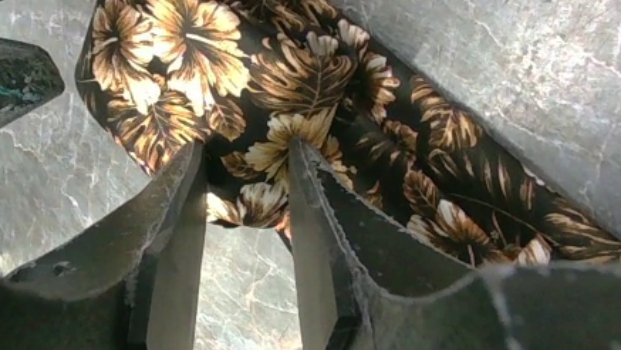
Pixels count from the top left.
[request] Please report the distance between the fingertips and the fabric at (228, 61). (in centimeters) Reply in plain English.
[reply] Straight-line range from the fingertips to the fabric at (228, 61): 2.6 cm.
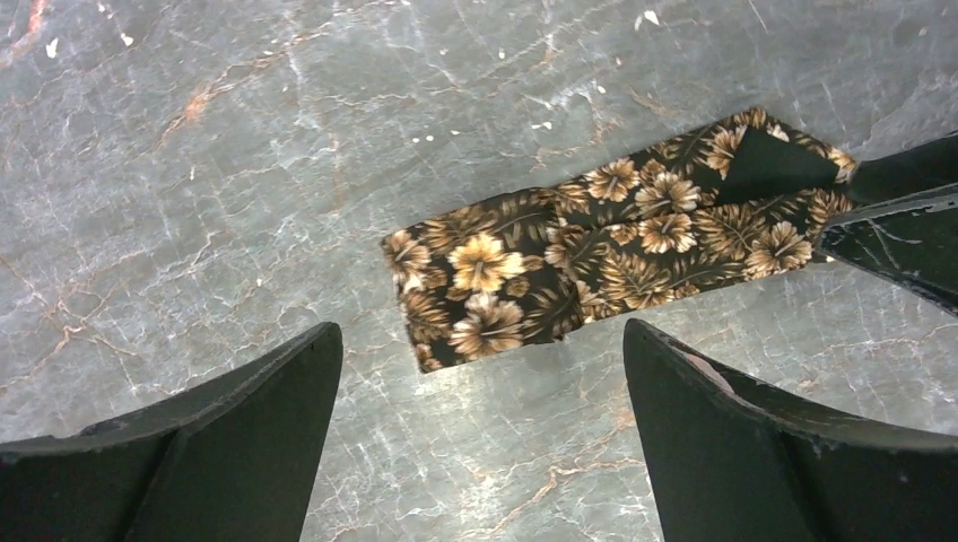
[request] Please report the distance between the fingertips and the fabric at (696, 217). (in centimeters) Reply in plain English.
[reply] Straight-line range from the fingertips to the fabric at (696, 217): 13.4 cm.
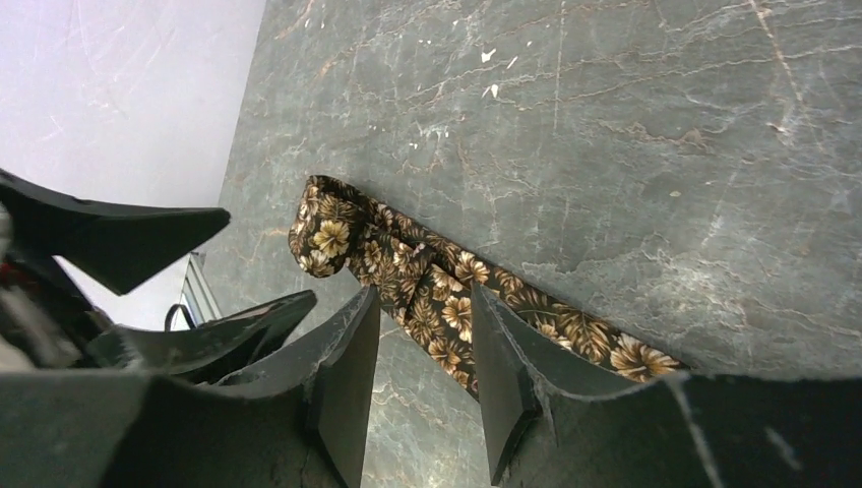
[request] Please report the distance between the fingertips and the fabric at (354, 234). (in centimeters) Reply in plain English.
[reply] Straight-line range from the fingertips to the fabric at (354, 234): 16.8 cm.
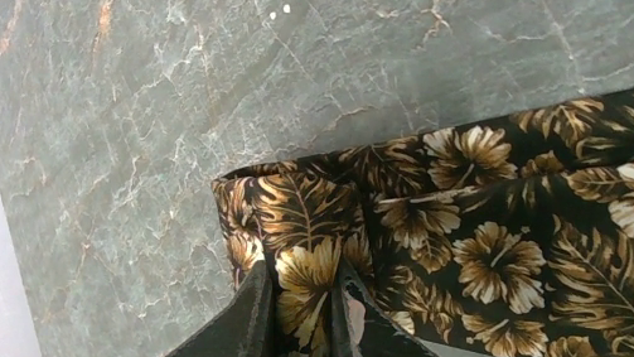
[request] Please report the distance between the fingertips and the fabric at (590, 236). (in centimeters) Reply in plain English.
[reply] Straight-line range from the fingertips to the fabric at (590, 236): 7.1 cm.
